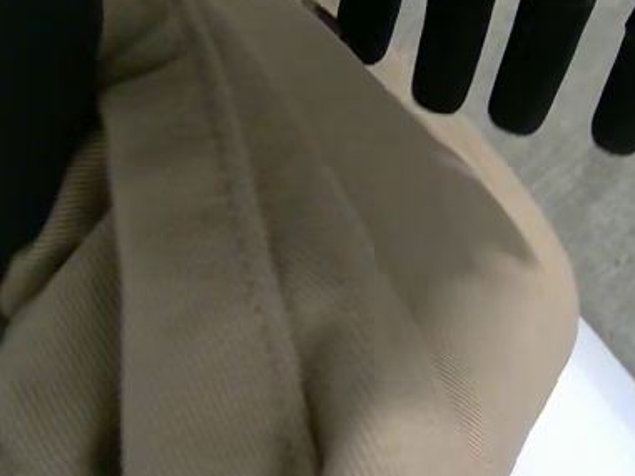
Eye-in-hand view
- closer one (the spot at pixel x=585, y=403, the spot at pixel x=612, y=321): the spot at pixel x=585, y=403
- range the spot at pixel x=612, y=321 to the spot at pixel x=535, y=166: 16.6 cm
- depth at the spot at pixel x=535, y=166: 63.5 cm
